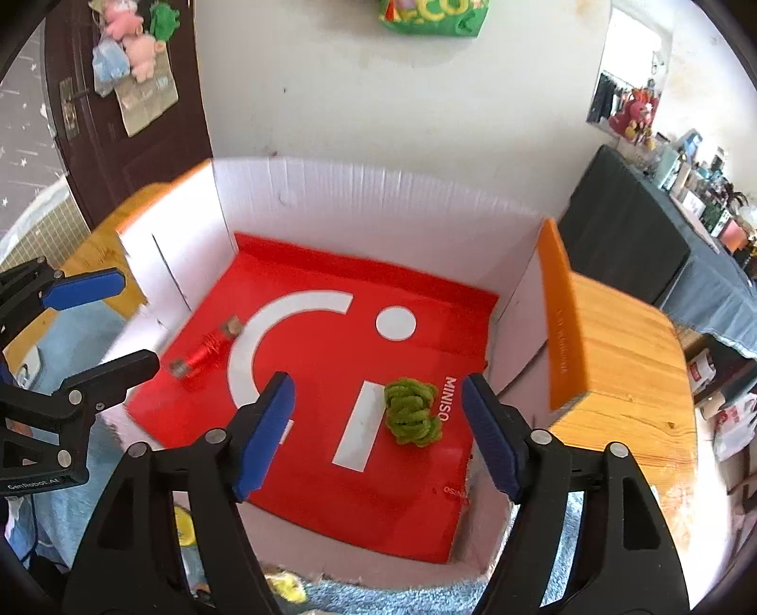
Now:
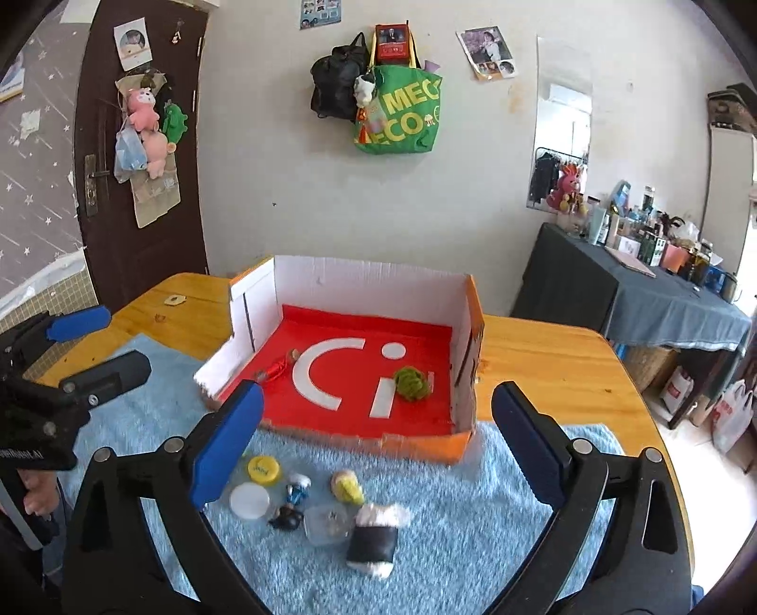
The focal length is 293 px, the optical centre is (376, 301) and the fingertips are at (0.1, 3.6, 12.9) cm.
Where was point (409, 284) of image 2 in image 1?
[433, 212]
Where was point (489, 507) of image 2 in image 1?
out of view
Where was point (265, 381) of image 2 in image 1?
[186, 375]
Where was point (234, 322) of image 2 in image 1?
[144, 281]
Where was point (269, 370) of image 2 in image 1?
[193, 357]
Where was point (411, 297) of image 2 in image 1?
[436, 234]
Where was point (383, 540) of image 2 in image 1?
out of view
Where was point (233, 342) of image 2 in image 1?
[148, 310]
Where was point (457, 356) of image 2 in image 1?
[503, 353]
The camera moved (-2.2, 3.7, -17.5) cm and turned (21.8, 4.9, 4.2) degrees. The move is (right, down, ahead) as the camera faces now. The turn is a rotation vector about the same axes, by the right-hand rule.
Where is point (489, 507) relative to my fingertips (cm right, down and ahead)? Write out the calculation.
Match in image 1: out of view, so can't triangulate
Depth ≈ 19.0 cm
Right of the camera ≈ 9.7 cm
Down from the camera ≈ 17.6 cm
Offset = (right, down, depth) - fingertips = (9.7, 17.6, 19.0) - (0.1, 3.6, 12.9) = (9.6, 14.0, 6.1) cm
Between the fingers? no
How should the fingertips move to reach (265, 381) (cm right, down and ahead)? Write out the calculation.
Match in image 1: (186, 375)
Lens distortion: noticeable, but triangulation still works here
Corrected for the turn = (186, 375) rotated by (-21.8, -4.9, -4.2) degrees = (112, 546)
Parallax in y = 546 - 381 = 165 px
Pixels from centre = 546 - 301 = 245 px
Depth = (focal length × move down - pixels from centre × move ahead) / parallax = (293 × 3.7 - 245 × (-17.5)) / 165 = (1084.1 - (-4287.5)) / 165 = 5371.6 / 165 = 32.6 cm
Right of the camera ≈ -13.3 cm
Down from the camera ≈ 9.5 cm
Offset = (right, down, depth) - fingertips = (-13.3, 9.5, 32.6) - (0.1, 3.6, 12.9) = (-13.4, 5.9, 19.7) cm
Between the fingers? no
